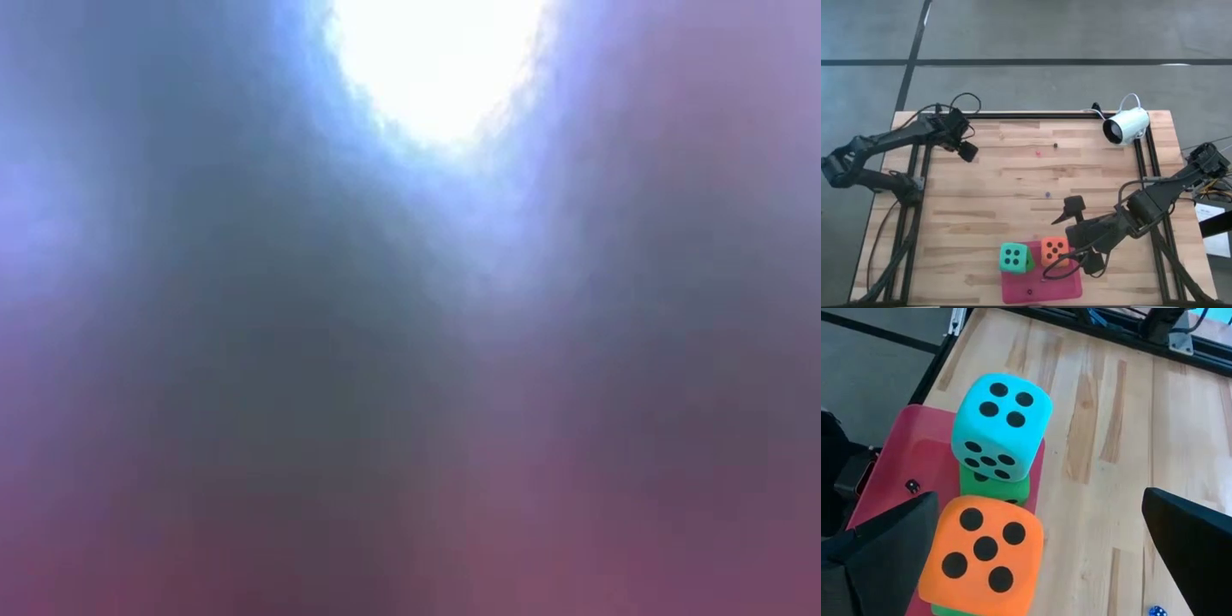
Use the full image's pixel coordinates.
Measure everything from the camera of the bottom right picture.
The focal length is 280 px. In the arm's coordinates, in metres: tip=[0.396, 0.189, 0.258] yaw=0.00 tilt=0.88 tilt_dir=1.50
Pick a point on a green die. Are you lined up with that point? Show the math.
Green die: at (996, 487)
Spot straight below the gripper: (1022, 557)
Gap right in the picture ≈ -0.021 m
Gap up in the picture ≈ 0.086 m
Picture right, in the arm's axes = (cos(yaw), sin(yaw)) = (cos(0.00), sin(0.00)) = (1.000, 0.000)
Picture up, in the arm's axes = (-sin(yaw), cos(yaw)) = (0.000, 1.000)
Move = gap right * picture right + gap up * picture up = -0.021 * (1.000, 0.000) + 0.086 * (0.000, 1.000) = (-0.021, 0.086) m
New position = tip + move = (0.396, 0.189) + (-0.021, 0.086) = (0.375, 0.275) m
Length of the move = sqrt((-0.021)^2 + 0.086^2) = 0.089 m
Lined up (within 0.02 m)? 0.089 >= 0.02, so no
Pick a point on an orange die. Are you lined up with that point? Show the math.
Orange die: at (983, 555)
Spot straight below the gripper: (1022, 557)
Gap right in the picture ≈ -0.027 m
Gap up in the picture ≈ 0.000 m
Picture right, in the arm's axes = (cos(yaw), sin(yaw)) = (cos(0.00), sin(0.00)) = (1.000, 0.000)
Picture up, in the arm's axes = (-sin(yaw), cos(yaw)) = (0.000, 1.000)
Move = gap right * picture right + gap up * picture up = -0.027 * (1.000, 0.000) + 0.000 * (0.000, 1.000) = (-0.027, 0.000) m
New position = tip + move = (0.396, 0.189) + (-0.027, 0.000) = (0.369, 0.189) m
Length of the move = sqrt((-0.027)^2 + 0.000^2) = 0.027 m
Lined up (within 0.02 m)? 0.027 >= 0.02, so no
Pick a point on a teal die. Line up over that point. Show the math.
Teal die: at (1000, 420)
Spot straight below the gripper: (1022, 557)
Gap right in the picture ≈ -0.020 m
Gap up in the picture ≈ 0.114 m
Picture right, in the arm's axes = (cos(yaw), sin(yaw)) = (cos(0.00), sin(0.00)) = (1.000, 0.000)
Picture up, in the arm's axes = (-sin(yaw), cos(yaw)) = (0.000, 1.000)
Move = gap right * picture right + gap up * picture up = -0.020 * (1.000, 0.000) + 0.114 * (0.000, 1.000) = (-0.020, 0.114) m
New position = tip + move = (0.396, 0.189) + (-0.020, 0.114) = (0.376, 0.303) m
Length of the move = sqrt((-0.020)^2 + 0.114^2) = 0.116 m
Already lined up (within 0.02 m)? 0.116 >= 0.02, so no
